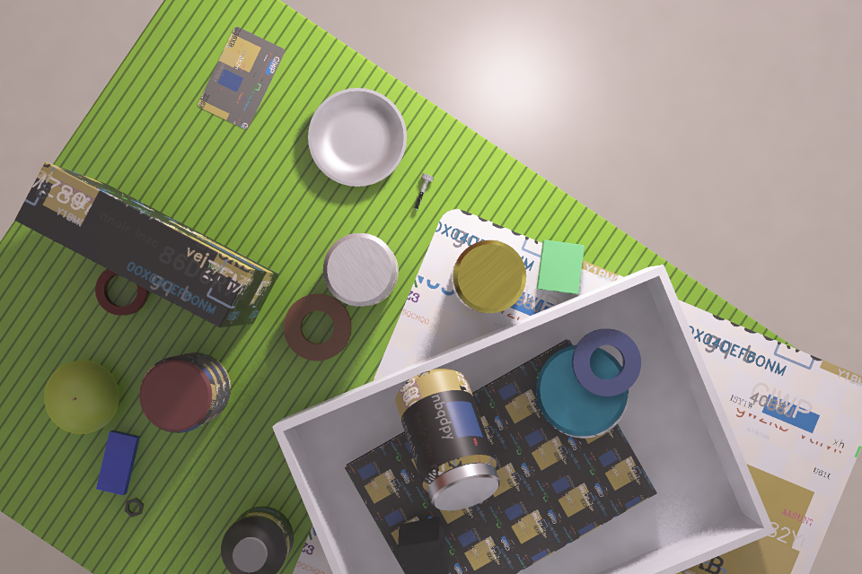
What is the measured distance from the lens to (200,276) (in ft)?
4.930

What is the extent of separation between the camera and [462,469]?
161.4 centimetres

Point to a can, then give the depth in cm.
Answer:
(576, 401), 170.9 cm

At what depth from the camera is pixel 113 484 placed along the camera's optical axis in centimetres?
176.7

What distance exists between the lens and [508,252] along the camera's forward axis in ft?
5.470

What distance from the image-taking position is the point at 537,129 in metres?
2.436

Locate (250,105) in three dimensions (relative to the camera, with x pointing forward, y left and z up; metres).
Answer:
(1.791, 0.173, 0.175)

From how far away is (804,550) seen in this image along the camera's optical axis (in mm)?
1787

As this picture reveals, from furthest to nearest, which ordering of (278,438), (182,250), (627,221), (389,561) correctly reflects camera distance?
1. (627,221)
2. (389,561)
3. (278,438)
4. (182,250)

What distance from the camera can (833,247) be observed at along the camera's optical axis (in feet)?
7.988

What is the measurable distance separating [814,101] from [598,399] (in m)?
0.880

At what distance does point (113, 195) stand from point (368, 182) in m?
0.297

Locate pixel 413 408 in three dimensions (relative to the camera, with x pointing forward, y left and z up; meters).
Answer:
(1.652, 0.016, -0.108)

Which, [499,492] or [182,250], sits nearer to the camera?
[182,250]

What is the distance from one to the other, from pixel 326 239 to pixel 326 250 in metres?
0.011

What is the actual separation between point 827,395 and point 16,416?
2.558 ft

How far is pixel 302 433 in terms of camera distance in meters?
1.785

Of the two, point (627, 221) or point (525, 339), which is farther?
point (627, 221)
